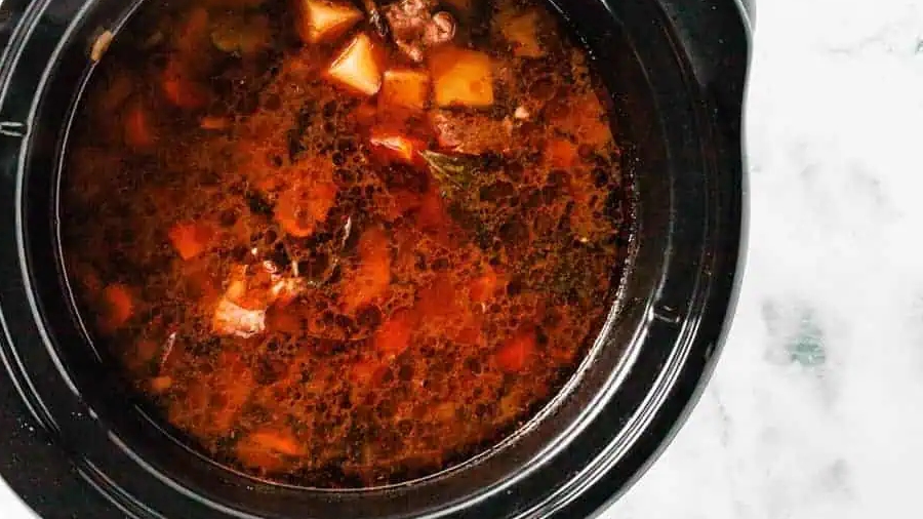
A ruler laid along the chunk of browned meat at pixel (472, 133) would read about 31 mm.
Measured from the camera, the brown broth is 651 mm away.
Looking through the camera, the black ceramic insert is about 619 mm away.
